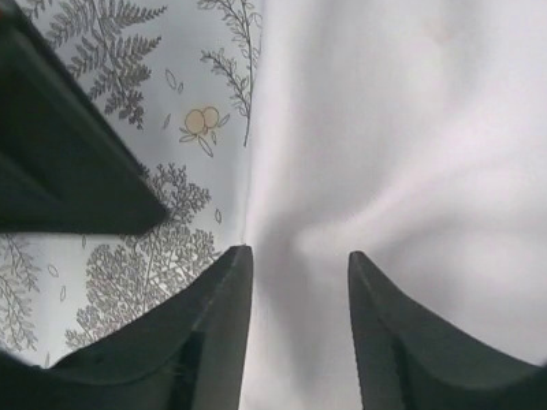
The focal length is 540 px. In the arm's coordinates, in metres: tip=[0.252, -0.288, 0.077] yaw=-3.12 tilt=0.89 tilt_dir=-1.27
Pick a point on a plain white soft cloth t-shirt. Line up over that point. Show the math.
Plain white soft cloth t-shirt: at (501, 94)
Where the gripper would land: (316, 250)
Error right in the picture ≈ 0.054 m
Error up in the picture ≈ 0.048 m
Picture right, in the arm's axes = (cos(yaw), sin(yaw)) = (cos(-3.12), sin(-3.12)) = (-1.000, -0.022)
Picture up, in the arm's axes = (-sin(yaw), cos(yaw)) = (0.022, -1.000)
Move = error right × picture right + error up × picture up = 0.054 × (-1.000, -0.022) + 0.048 × (0.022, -1.000) = (-0.053, -0.049) m
New position = tip + move = (0.252, -0.288) + (-0.053, -0.049) = (0.199, -0.337) m
Length of the move = √((-0.053)² + (-0.049)²) = 0.072 m
Lined up before moving (within 0.02 m)? 0.072 ≥ 0.02, so no
